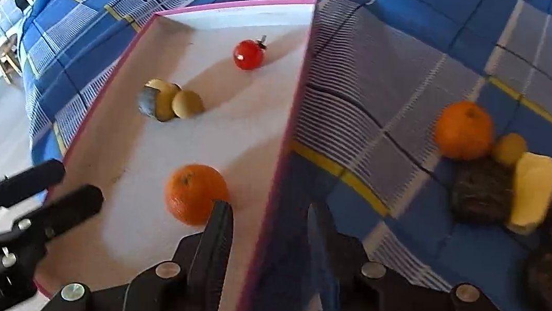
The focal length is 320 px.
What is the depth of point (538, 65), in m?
0.213
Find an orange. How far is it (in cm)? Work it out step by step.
Position in the image: (191, 189)
Edges: (172, 215), (216, 170)
Apparent size = √((216 - 172)² + (215 - 170)²) = 63 px
Physical size ≈ 3.9 cm
Depth = focal length × physical size / apparent size = 320 × 3.9 / 63 = 19.8 cm
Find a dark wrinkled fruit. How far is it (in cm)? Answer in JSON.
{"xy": [482, 186], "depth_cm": 15.7}
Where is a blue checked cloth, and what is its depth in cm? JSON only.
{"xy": [419, 27], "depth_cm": 26.4}
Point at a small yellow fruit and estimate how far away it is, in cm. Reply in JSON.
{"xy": [511, 146], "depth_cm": 16.7}
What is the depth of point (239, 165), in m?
0.222
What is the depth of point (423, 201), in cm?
18.3
